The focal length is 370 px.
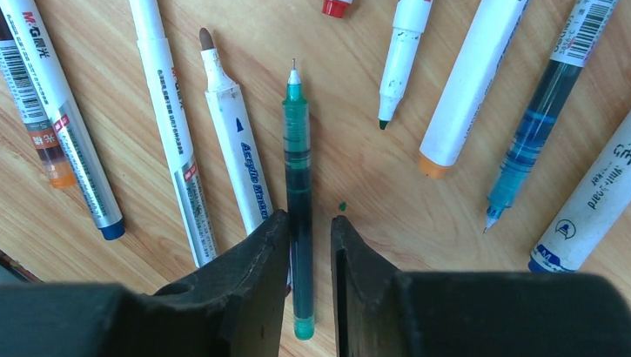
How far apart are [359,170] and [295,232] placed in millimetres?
36

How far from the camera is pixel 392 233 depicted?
0.152 meters

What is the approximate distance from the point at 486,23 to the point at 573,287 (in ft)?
0.320

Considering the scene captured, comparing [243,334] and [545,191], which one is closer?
[243,334]

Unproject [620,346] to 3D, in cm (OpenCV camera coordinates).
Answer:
(2.5, 1.4, 3.0)

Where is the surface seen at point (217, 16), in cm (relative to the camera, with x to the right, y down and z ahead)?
(-3.3, -5.5, 12.6)

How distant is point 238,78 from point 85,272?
0.430 feet

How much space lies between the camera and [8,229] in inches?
7.17

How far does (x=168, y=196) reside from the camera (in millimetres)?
160

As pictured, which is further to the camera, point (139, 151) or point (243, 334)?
point (139, 151)

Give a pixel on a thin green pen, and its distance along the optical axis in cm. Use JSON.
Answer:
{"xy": [298, 143], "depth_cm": 13.2}

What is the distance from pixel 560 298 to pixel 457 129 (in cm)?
9.5

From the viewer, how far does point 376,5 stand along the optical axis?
0.117 meters

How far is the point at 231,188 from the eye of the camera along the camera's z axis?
0.154 meters

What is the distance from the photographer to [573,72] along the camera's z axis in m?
0.110

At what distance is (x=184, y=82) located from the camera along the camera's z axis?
0.450 ft

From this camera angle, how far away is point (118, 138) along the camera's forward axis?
0.498 ft
